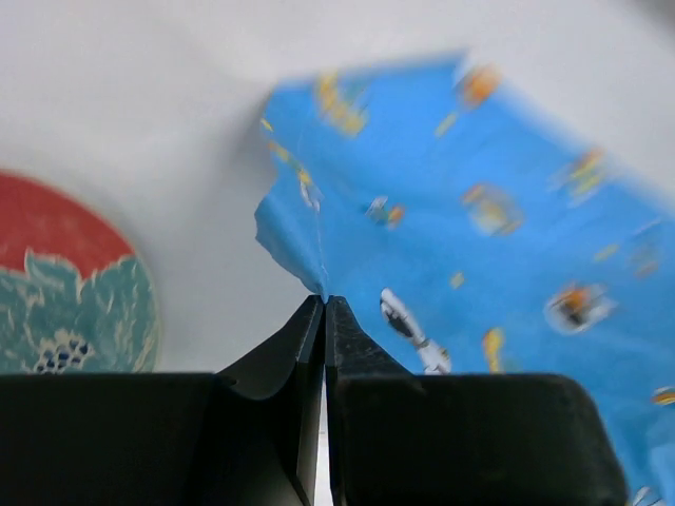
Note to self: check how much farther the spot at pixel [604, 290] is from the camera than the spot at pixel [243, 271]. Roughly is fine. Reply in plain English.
With the spot at pixel [243, 271] set to zero depth, the spot at pixel [604, 290] sits at 0.06 m.
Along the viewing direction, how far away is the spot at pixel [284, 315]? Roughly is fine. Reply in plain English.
The spot at pixel [284, 315] has a depth from the camera of 0.33 m.
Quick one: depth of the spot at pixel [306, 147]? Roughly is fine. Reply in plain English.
Looking through the camera, the spot at pixel [306, 147] is about 0.32 m away.
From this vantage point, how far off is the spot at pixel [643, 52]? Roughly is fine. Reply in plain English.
From the viewpoint of this photo, the spot at pixel [643, 52] is 0.40 m away.
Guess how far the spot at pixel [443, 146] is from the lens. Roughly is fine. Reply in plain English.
The range from the camera to the spot at pixel [443, 146] is 0.35 m.
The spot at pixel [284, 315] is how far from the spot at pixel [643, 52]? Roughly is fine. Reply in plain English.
Going straight from the spot at pixel [643, 52] to the spot at pixel [284, 315] covers 0.43 m.
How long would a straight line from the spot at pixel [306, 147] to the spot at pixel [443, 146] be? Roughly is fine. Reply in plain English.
The distance separating the spot at pixel [306, 147] and the spot at pixel [443, 146] is roughly 0.12 m.
